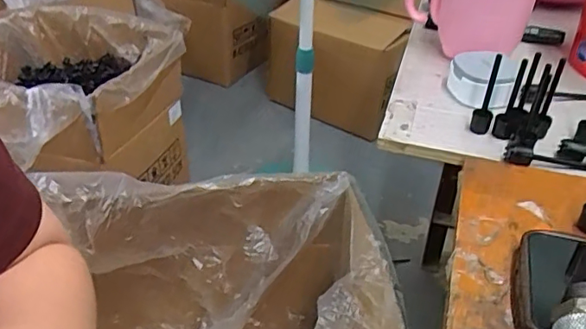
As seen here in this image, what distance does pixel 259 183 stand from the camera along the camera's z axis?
782 mm

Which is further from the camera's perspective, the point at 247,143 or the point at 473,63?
the point at 247,143

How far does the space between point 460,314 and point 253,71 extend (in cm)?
164.7

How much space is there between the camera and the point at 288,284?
0.936 metres

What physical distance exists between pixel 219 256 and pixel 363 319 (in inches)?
12.57

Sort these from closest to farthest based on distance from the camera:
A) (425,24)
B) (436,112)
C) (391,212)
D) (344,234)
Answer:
(436,112) < (425,24) < (344,234) < (391,212)

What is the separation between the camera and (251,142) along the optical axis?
1.720 m

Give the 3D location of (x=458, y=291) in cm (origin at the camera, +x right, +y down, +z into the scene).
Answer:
(9.0, 6.9, 29.5)

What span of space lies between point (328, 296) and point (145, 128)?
2.079ft

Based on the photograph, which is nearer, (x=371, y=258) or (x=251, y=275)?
(x=371, y=258)

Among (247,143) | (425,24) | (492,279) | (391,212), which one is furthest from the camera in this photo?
(247,143)

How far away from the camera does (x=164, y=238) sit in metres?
0.798

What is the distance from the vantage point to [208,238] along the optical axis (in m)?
0.863

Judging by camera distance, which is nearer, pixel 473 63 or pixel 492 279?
pixel 492 279

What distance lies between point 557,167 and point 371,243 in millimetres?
337

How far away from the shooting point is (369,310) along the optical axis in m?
0.636

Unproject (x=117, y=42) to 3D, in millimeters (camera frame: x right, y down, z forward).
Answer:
(-420, -292, 1289)

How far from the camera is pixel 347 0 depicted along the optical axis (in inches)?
66.51

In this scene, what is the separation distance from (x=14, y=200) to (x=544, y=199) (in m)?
0.313

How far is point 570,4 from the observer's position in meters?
0.608

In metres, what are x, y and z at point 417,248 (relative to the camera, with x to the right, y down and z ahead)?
(0.296, 0.200, 1.298)

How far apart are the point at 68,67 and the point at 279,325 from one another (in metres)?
0.831

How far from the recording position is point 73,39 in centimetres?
133.5
